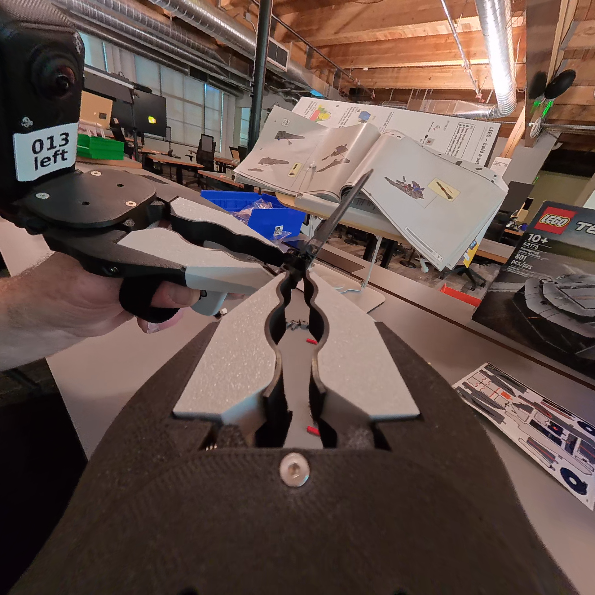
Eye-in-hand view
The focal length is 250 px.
### Find the distance between the spot at pixel 85,8 and the camera.
423.3 cm

### Who is nearer to the camera, the spot at pixel 465,244 or the spot at pixel 125,3?
the spot at pixel 465,244

### Compared with the spot at pixel 368,541, is the spot at pixel 523,266 closer to the camera? (yes/no)
no

### Say the depth of the spot at pixel 536,68.
336.8 cm

